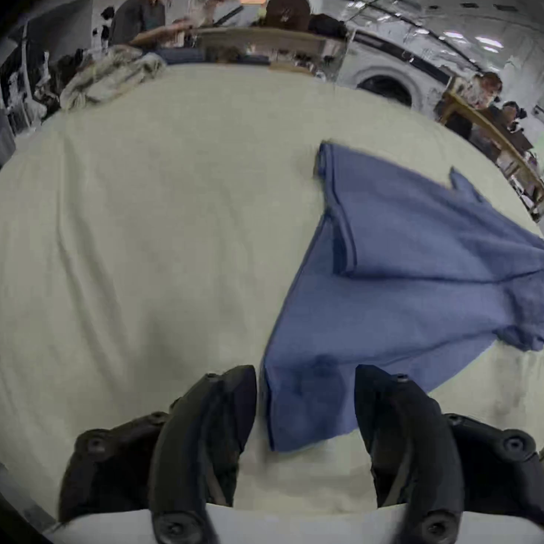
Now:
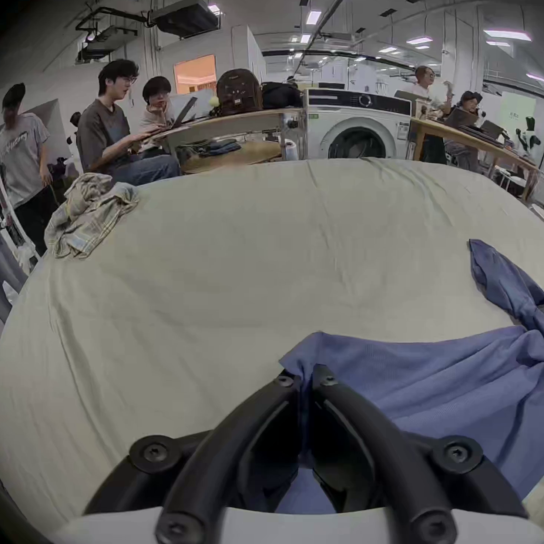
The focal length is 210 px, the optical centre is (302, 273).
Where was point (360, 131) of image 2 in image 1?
[393, 82]
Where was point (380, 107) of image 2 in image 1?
[420, 68]
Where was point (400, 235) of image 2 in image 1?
[397, 143]
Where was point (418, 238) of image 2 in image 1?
[413, 152]
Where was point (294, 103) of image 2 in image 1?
[338, 37]
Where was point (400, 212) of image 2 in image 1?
[403, 134]
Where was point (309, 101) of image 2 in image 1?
[353, 39]
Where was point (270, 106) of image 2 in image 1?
[315, 31]
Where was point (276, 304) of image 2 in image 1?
[274, 134]
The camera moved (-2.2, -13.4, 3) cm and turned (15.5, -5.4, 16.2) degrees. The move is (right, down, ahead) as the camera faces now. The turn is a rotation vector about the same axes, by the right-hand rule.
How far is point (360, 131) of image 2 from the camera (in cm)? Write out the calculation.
In image 1: (393, 82)
Lens distortion: too large to triangulate
Depth ≈ 94.2 cm
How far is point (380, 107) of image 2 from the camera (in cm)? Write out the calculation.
In image 1: (420, 68)
Lens distortion: too large to triangulate
Depth ≈ 82.4 cm
